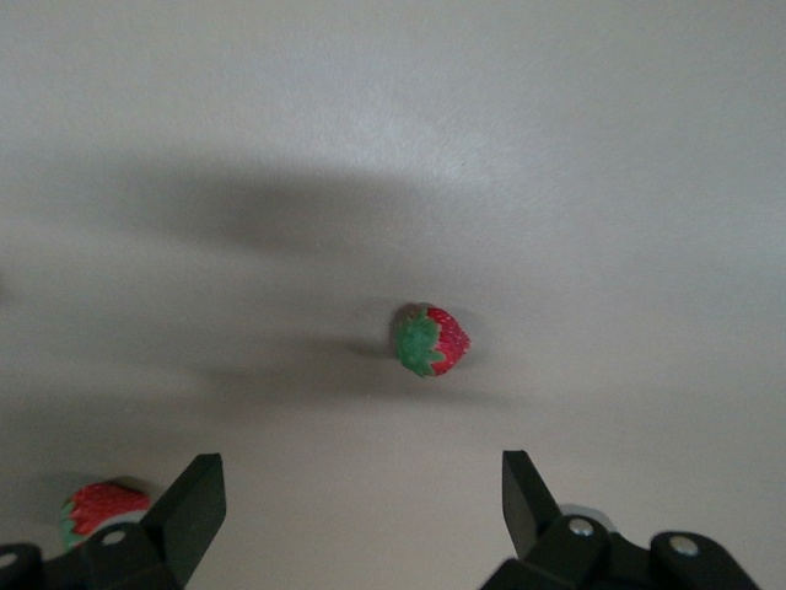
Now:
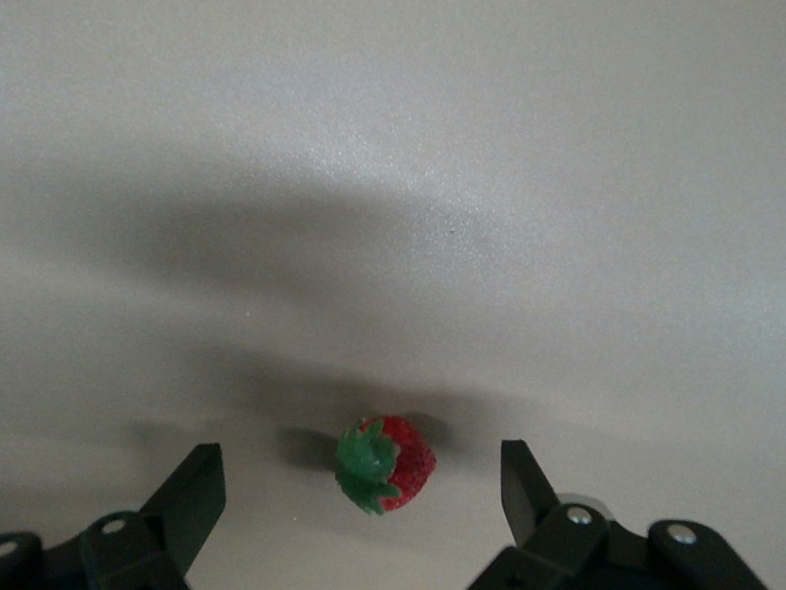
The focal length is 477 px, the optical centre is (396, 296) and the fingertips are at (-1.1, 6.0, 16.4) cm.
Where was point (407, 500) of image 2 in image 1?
[451, 365]
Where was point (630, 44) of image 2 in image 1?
out of view
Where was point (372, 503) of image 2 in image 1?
[423, 366]
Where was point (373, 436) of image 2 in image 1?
[421, 321]
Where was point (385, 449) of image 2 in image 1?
[430, 328]
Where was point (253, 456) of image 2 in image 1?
[316, 352]
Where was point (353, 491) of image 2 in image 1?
[406, 359]
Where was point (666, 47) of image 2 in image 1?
out of view
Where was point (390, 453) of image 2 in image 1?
[434, 330]
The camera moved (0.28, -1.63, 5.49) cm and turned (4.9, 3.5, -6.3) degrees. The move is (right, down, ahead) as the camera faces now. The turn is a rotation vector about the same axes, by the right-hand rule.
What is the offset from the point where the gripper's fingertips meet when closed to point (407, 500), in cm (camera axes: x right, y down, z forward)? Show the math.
Match in image 1: (451, 365)
Lens distortion: small
With the camera's turn undone = (451, 365) rotated by (-4.9, -3.5, 6.3) degrees = (412, 411)
Disparity in y = 411 - 500 = -89 px
Pixels from centre = 411 - 296 = 115 px
Depth = (focal length × move down - pixels from centre × move ahead) / disparity = (477 × (-1.63) - 115 × 5.49) / (-89) = (-777.51 - 631.35) / (-89) = -1408.86 / (-89) = 15.8 cm
Right of the camera = (x - centre x) × depth / focal length = (407 - 396) × 15.8 / 477 = 0.4 cm
Down from the camera = (y - centre y) × depth / focal length = (500 - 296) × 15.8 / 477 = 6.8 cm
From the fingertips = (right, down, depth) - fingertips = (0.4, 6.8, 15.8) - (-1.1, 6.0, 16.4) = (1.5, 0.8, -0.6) cm
Between the fingers? yes
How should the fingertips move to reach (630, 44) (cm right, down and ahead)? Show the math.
Match in image 1: out of view, so can't triangulate
Depth by eye ≈ 16.6 cm
Right of the camera ≈ 8.3 cm
Down from the camera ≈ -8.9 cm
From the fingertips = (right, down, depth) - fingertips = (8.3, -8.9, 16.6) - (-1.1, 6.0, 16.4) = (9.4, -14.9, 0.2) cm
Between the fingers? no
